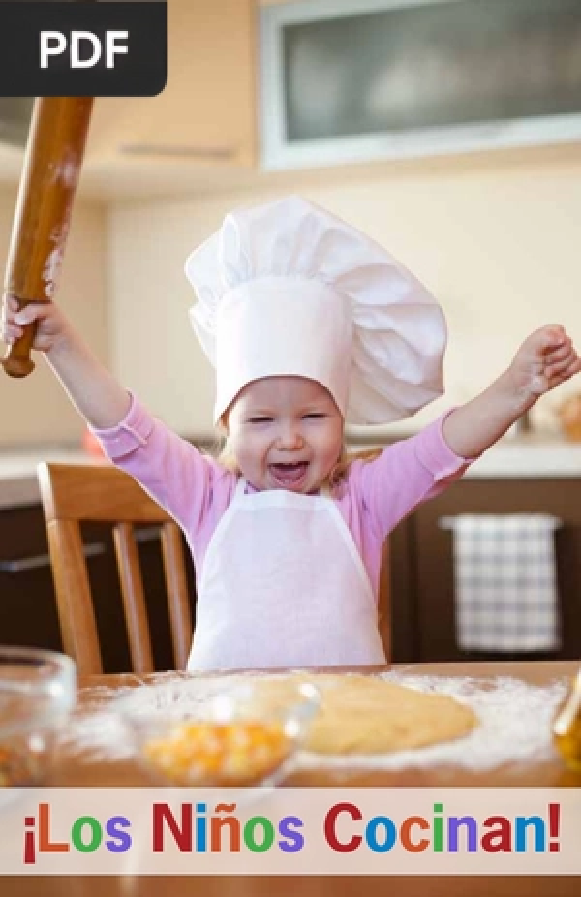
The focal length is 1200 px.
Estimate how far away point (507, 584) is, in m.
1.737
